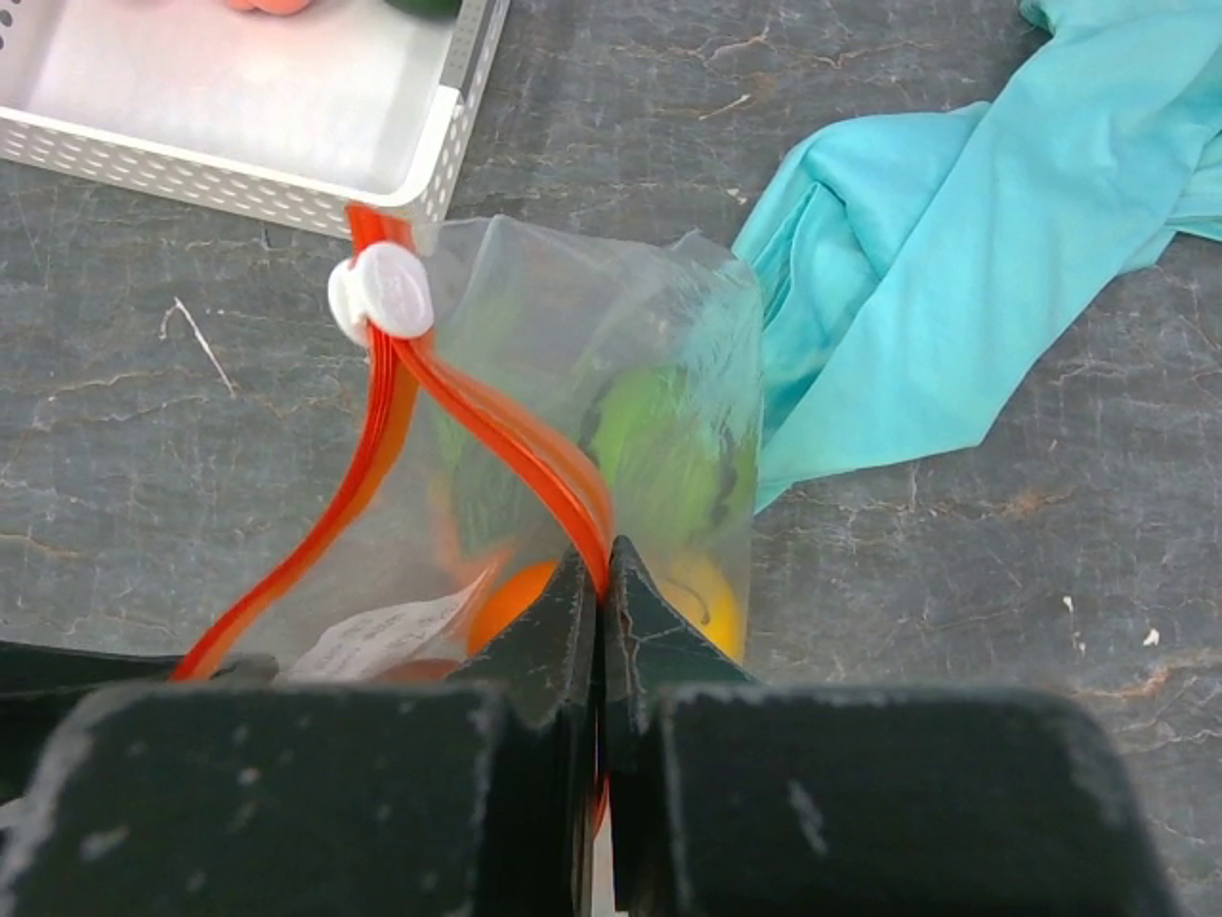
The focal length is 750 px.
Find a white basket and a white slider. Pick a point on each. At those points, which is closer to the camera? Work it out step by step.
White basket: at (260, 115), depth ≈ 43.0 cm
White slider: at (379, 287), depth ≈ 11.8 cm
Comparison: 11.8 < 43.0
Answer: white slider
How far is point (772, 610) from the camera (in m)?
0.40
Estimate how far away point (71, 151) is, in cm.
37.7
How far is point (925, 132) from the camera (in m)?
0.39
